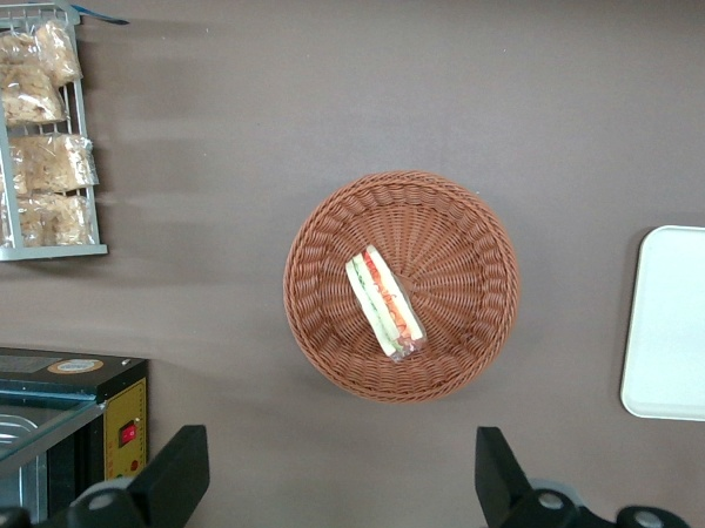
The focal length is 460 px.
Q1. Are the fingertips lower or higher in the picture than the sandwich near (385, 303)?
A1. The fingertips are lower in the picture.

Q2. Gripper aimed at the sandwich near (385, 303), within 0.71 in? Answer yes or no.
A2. no

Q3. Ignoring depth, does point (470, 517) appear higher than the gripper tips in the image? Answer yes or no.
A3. No.

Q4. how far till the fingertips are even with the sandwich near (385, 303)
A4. Around 36.6 cm to go.

